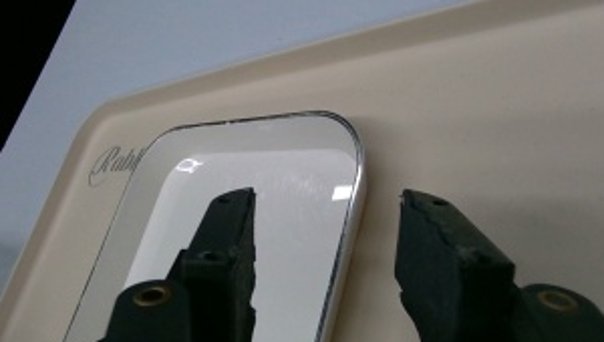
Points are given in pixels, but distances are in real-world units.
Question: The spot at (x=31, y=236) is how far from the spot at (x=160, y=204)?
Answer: 13.6 centimetres.

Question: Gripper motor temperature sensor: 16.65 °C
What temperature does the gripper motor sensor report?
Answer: 16.65 °C

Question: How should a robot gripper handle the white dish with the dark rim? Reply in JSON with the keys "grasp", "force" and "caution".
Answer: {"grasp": "pinch the raised rim with one finger on each side of the wall", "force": "gentle but firm", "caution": "the glossy surface may be slippery, so lift slowly and keep it level"}

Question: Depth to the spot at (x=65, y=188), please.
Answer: 32.7 centimetres.

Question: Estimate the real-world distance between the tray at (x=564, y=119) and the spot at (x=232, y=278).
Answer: 12.0 centimetres.

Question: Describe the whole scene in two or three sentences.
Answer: A glossy white rectangular dish with rounded corners and a thin dark rim sits on a larger cream-coloured tray. Dark cursive lettering is partly visible on the tray beside the dish. Two dark gripper fingers reach in from the bottom of the view, and a pale bluish-grey surface lies beyond the tray.

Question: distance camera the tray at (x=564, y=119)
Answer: 14.0 centimetres.

